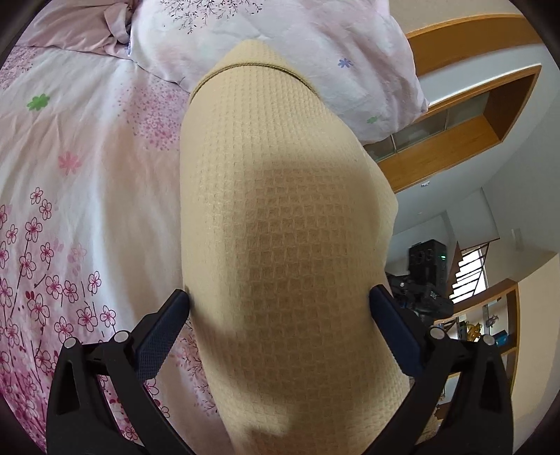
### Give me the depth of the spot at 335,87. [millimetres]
251 mm

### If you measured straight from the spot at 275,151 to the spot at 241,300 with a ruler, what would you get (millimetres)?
77 mm

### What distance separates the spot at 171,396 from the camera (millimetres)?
94 mm

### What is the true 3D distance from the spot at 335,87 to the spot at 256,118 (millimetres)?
211 mm

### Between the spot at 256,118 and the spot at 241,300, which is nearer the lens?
the spot at 241,300

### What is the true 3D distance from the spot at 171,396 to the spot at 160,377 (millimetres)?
16 mm

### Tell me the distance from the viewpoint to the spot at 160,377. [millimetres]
96 mm

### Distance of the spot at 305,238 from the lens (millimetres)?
100 mm

